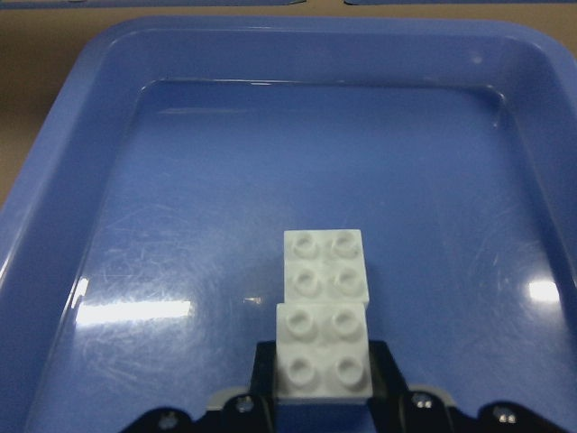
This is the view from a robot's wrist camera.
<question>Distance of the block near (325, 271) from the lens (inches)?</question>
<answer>From where the picture was taken, the block near (325, 271) is about 6.4 inches away.</answer>
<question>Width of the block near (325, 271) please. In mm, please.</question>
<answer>The true width of the block near (325, 271) is 31 millimetres.</answer>
